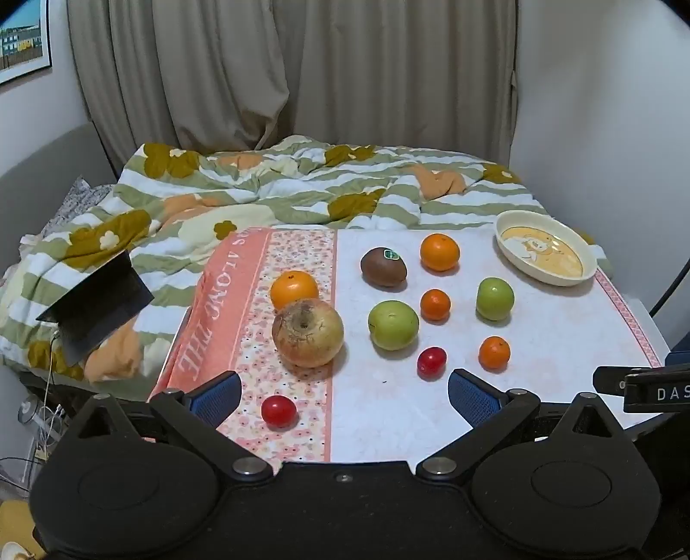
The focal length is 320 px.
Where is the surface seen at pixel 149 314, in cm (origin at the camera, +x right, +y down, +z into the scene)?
(-46.5, 3.4, 66.7)

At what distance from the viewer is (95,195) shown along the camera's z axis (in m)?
1.034

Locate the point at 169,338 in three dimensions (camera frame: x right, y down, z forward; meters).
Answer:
(-0.385, 0.084, 0.633)

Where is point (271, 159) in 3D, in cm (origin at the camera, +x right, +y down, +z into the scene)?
(-29.9, -57.4, 120.2)

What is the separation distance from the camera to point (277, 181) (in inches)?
40.36

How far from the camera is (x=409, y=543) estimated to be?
0.041 metres

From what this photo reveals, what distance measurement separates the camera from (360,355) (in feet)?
1.159

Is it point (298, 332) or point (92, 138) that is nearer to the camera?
point (298, 332)

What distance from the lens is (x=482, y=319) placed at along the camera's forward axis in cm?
38.5

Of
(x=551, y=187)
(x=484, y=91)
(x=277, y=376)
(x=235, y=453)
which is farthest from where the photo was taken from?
(x=484, y=91)

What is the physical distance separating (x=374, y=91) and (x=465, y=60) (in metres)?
0.494

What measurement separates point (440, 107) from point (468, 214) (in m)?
0.802

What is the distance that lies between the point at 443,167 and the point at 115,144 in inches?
63.95

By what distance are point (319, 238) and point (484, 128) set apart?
142.7 centimetres

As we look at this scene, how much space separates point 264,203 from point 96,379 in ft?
2.373

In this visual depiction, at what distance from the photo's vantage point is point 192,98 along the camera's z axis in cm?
114.8

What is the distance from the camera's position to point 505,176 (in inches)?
44.95

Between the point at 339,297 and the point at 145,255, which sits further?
the point at 145,255

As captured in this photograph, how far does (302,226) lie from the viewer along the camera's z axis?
0.881 metres

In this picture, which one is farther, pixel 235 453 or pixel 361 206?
pixel 361 206

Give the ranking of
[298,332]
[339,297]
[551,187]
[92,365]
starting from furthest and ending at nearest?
[551,187], [92,365], [339,297], [298,332]

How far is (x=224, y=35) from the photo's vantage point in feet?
3.132

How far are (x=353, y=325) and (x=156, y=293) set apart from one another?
1.943 feet
